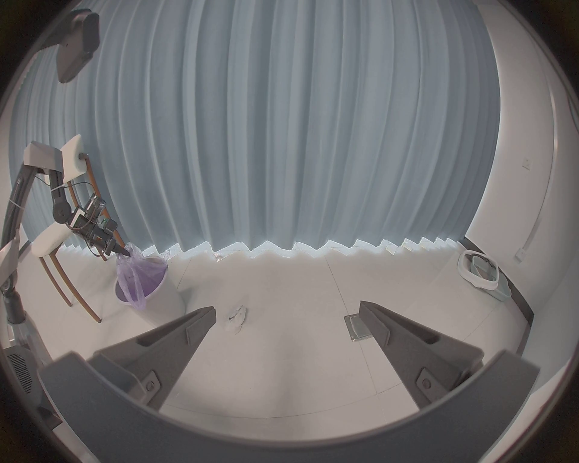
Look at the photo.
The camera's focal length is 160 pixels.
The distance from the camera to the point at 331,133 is 0.60 m.
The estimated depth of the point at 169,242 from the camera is 0.82 m.
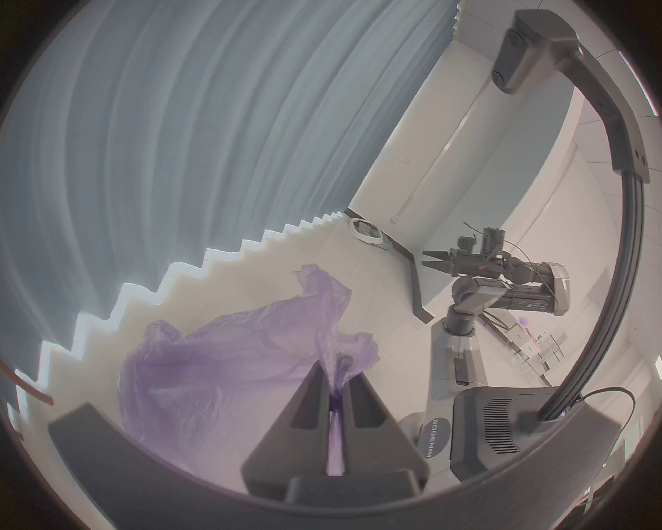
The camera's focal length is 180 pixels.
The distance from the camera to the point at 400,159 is 1.81 m.
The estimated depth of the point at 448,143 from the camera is 1.54 m.
